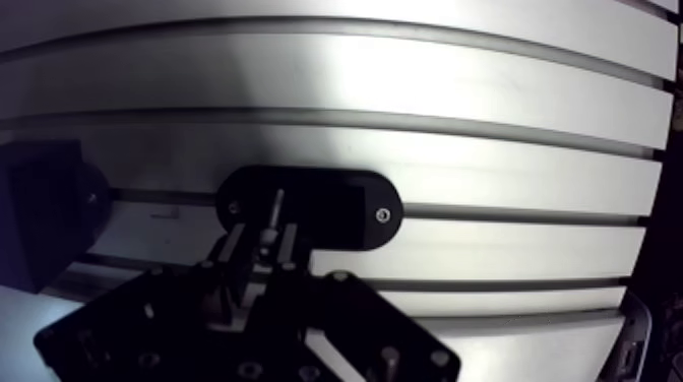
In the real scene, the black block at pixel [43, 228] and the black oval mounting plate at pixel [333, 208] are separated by 6.7 inches, point to point.
